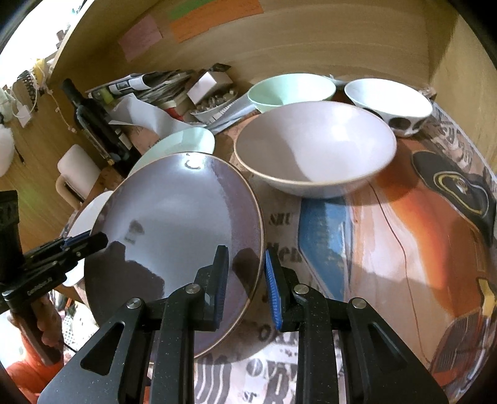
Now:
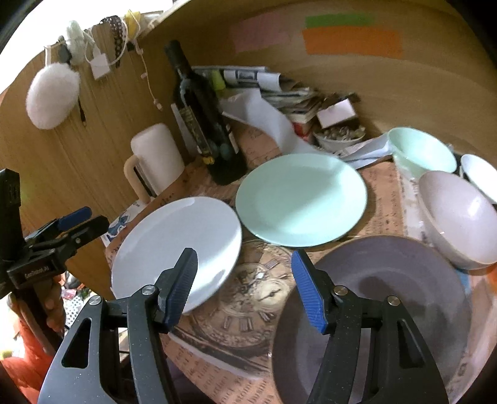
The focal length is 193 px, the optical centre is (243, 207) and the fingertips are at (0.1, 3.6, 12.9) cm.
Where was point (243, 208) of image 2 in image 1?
[132, 198]
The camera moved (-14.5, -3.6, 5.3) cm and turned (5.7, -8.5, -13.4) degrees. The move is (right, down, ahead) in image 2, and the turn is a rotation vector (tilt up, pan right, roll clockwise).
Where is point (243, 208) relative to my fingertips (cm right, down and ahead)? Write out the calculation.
Match in image 1: (132, 198)
Lens distortion: too large to triangulate
Depth by eye ~ 25.9 cm
Right of the camera = (x - centre x) * depth / focal length = (243 - 243) * 25.9 / 193 = 0.0 cm
Down from the camera = (y - centre y) * depth / focal length = (208 - 207) * 25.9 / 193 = 0.1 cm
From the fingertips = (right, down, depth) - fingertips = (0.0, 0.1, 25.9) - (0.1, 3.6, 12.9) = (-0.1, -3.5, 13.0) cm
If I closed now, would that point be between the fingertips? no
